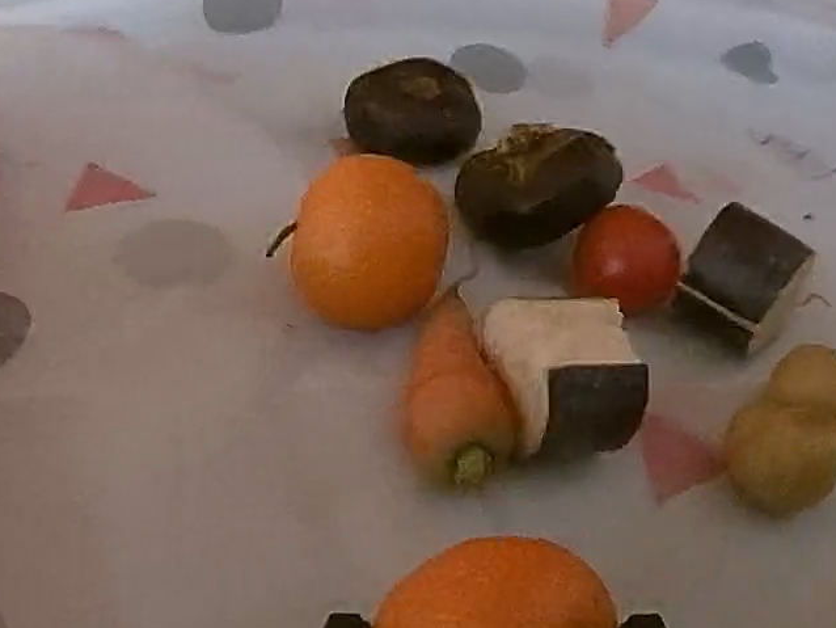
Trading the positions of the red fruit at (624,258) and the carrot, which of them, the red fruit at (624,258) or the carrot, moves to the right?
the carrot

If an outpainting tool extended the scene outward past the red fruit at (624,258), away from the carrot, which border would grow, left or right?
right

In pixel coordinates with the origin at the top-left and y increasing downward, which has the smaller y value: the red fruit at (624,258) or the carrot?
the red fruit

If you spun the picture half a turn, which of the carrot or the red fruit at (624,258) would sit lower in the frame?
the red fruit

